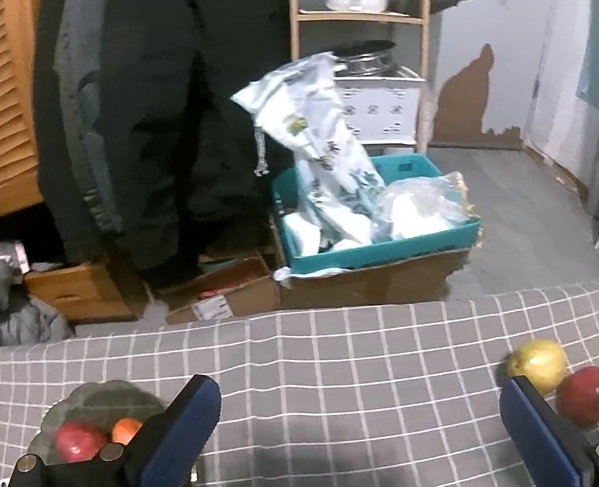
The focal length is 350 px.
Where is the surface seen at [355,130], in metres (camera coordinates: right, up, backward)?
(0.120, 0.256, -0.758)

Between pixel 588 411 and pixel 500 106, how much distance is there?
170.8 cm

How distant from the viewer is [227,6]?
0.492 meters

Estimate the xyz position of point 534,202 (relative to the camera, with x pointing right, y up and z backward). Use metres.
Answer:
(0.990, 0.202, -1.249)

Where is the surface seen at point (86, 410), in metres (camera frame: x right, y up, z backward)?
(-0.282, -0.197, -0.348)

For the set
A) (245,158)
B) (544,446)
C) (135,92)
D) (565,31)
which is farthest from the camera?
(565,31)

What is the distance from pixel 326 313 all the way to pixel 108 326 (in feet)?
2.567

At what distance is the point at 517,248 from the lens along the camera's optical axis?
1.034 meters

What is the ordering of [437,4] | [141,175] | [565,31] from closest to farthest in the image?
[141,175], [437,4], [565,31]

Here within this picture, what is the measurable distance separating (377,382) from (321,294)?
25.6 centimetres

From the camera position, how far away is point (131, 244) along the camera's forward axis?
582mm

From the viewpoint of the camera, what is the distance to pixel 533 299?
0.393 m

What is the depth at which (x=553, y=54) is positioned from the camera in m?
1.227

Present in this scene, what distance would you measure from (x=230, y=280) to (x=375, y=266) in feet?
1.320

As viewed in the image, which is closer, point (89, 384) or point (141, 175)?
point (89, 384)

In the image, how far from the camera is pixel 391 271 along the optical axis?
0.592 meters

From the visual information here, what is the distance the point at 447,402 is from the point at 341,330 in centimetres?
14.9

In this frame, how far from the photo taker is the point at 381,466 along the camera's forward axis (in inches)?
11.11

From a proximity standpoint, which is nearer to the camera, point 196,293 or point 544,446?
point 544,446

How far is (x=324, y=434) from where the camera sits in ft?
1.010

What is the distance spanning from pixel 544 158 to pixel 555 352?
1694 millimetres

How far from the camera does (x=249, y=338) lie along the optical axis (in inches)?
15.57

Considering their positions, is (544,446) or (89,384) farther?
(89,384)
